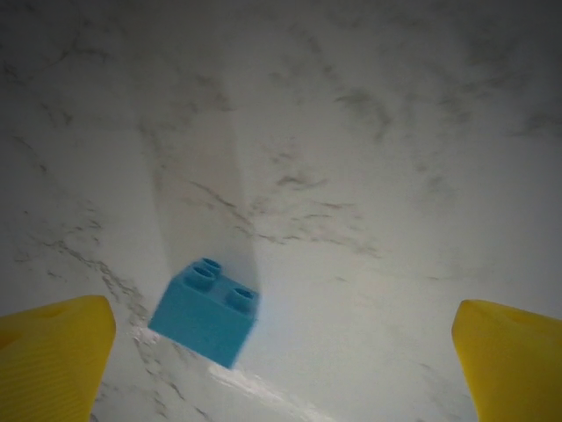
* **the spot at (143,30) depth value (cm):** 14
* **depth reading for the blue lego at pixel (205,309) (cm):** 11
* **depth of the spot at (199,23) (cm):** 14
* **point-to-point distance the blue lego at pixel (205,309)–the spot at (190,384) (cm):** 6
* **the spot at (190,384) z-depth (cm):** 15
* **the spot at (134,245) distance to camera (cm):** 14
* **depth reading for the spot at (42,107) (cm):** 14
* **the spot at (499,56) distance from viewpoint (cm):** 14
